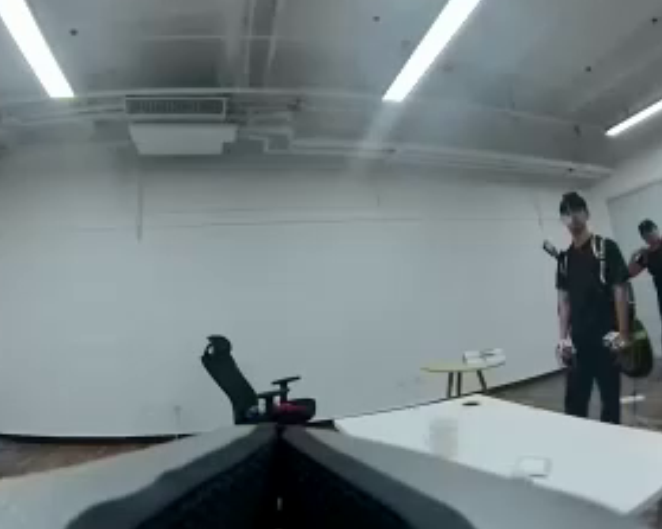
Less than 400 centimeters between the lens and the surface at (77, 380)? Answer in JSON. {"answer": true}
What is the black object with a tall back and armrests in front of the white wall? An office chair
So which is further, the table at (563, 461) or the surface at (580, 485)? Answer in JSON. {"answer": "table at (563, 461)"}
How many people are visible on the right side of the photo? Two people
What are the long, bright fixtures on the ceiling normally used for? They are normally used to illuminate the room.
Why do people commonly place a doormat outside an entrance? A doormat allows people to wipe dirt and moisture from their shoes before entering.
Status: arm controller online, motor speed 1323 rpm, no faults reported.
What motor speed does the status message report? 1323 rpm
